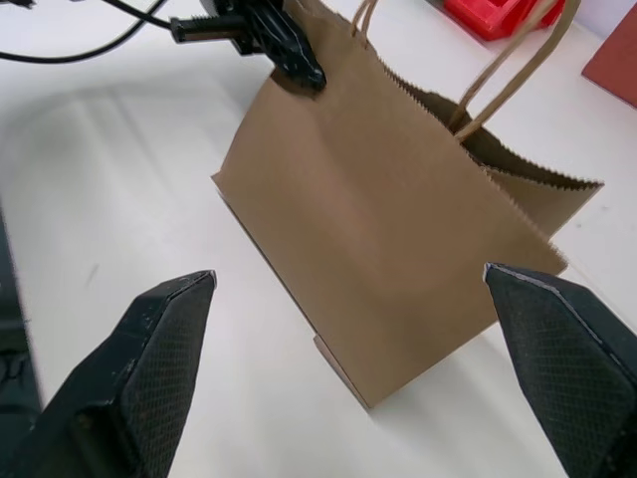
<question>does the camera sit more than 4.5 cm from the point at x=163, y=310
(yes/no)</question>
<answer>yes</answer>
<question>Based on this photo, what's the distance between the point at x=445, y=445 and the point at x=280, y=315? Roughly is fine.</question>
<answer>roughly 12 cm</answer>
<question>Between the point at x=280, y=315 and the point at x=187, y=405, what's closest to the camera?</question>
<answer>the point at x=187, y=405</answer>
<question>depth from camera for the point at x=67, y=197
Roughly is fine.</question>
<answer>roughly 29 cm</answer>
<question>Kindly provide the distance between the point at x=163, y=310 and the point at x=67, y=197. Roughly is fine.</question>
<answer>roughly 27 cm</answer>
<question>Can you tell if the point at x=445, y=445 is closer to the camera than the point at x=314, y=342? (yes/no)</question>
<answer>yes</answer>
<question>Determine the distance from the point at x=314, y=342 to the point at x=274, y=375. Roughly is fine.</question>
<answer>roughly 3 cm</answer>
